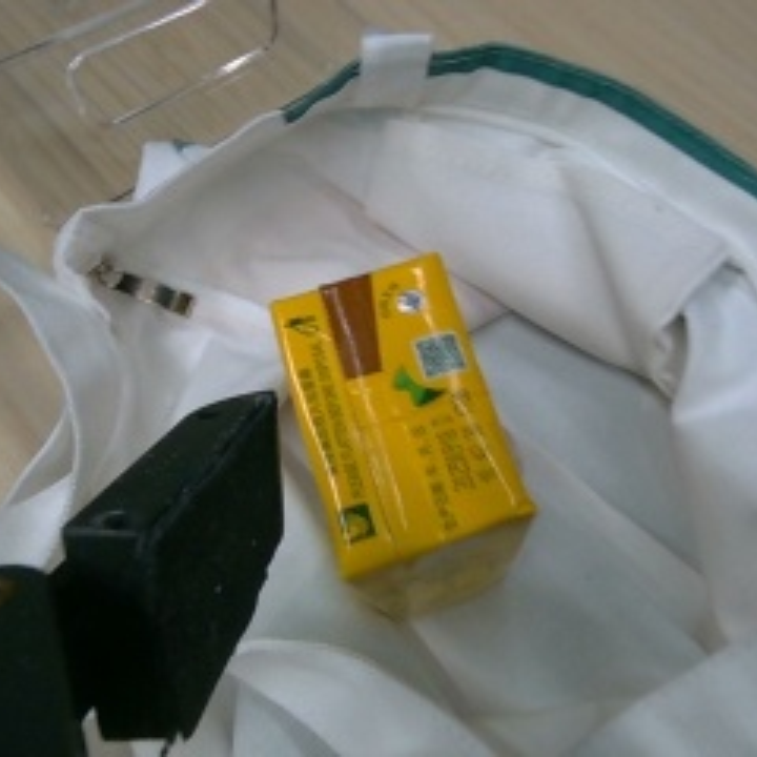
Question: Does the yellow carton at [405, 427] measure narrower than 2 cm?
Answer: no

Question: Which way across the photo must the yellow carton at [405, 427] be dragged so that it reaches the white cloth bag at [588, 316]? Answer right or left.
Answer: right

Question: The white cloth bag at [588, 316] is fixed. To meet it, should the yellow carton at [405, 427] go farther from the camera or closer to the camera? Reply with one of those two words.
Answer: farther

